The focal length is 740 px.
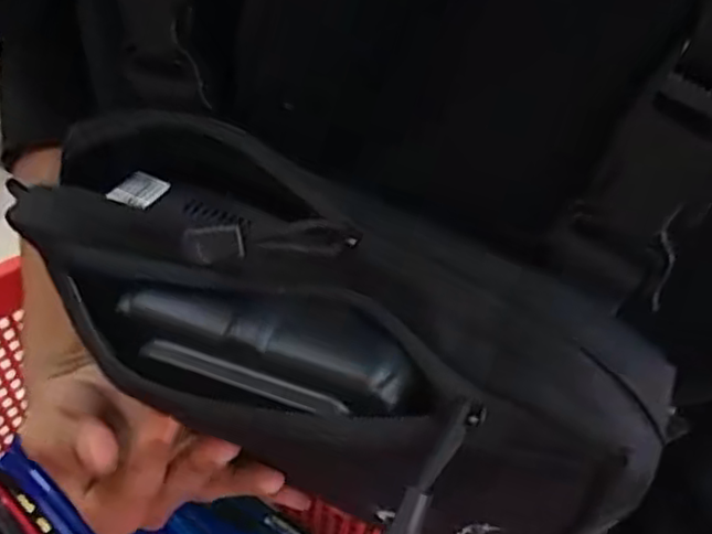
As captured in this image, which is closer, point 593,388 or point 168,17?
point 593,388

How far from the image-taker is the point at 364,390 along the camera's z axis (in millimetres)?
234

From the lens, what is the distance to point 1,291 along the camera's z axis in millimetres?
446

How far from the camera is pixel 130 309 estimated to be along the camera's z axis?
0.838ft

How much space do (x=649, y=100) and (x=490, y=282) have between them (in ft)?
0.220

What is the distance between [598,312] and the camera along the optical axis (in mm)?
216

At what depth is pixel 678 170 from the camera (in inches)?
7.92

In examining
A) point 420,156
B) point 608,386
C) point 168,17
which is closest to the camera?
point 608,386

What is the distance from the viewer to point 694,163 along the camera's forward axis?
200 mm

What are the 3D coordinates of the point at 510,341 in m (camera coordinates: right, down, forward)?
(0.047, 0.023, 0.224)

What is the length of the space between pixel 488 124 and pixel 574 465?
105 mm

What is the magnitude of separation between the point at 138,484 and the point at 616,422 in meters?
0.194

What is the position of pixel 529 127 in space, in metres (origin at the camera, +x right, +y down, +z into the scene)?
(0.050, -0.040, 0.219)

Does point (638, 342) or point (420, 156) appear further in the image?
point (420, 156)

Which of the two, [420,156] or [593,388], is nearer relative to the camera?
[593,388]

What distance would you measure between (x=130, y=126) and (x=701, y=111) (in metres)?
0.186

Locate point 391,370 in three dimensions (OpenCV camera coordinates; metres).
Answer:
(0.011, 0.033, 0.235)

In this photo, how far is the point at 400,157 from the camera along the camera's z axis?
240 mm

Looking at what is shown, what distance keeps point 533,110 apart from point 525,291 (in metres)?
0.052

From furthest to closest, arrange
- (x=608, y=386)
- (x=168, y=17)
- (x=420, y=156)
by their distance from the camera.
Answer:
(x=168, y=17) > (x=420, y=156) > (x=608, y=386)

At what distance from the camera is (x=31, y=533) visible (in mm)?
422

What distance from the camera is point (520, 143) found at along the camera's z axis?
222 millimetres

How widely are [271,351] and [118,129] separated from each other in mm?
102
